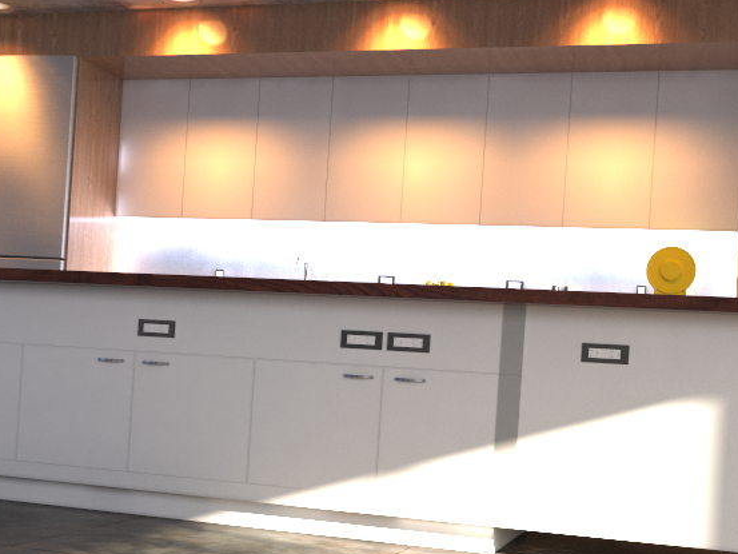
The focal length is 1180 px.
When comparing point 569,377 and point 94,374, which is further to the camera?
point 94,374

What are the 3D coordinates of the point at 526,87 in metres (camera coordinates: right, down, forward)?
(0.92, -1.10, 7.06)

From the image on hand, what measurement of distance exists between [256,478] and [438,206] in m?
3.03

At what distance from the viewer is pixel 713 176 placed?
6711 mm

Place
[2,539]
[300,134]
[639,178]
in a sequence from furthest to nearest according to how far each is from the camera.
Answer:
[300,134], [639,178], [2,539]

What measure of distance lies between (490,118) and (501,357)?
310 cm

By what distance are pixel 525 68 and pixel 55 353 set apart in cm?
343

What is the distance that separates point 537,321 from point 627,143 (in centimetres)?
290

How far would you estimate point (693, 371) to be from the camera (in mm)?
4077

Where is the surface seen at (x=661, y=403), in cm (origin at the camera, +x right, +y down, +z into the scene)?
(101, 44, 410)

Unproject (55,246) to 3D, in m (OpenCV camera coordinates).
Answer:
(-1.92, -0.19, 7.20)

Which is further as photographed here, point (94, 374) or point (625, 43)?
point (625, 43)

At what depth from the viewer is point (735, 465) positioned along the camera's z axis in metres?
4.01

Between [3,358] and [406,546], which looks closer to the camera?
[406,546]

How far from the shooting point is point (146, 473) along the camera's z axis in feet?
15.2

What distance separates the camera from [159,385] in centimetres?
464

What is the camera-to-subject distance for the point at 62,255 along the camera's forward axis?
7.19 metres

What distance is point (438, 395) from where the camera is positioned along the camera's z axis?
432 centimetres

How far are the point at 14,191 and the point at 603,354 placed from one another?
174 inches

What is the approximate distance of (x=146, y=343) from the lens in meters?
4.68

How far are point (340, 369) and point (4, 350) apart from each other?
4.83 feet

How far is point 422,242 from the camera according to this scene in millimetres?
7396

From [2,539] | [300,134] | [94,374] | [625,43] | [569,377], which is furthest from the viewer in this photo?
[300,134]
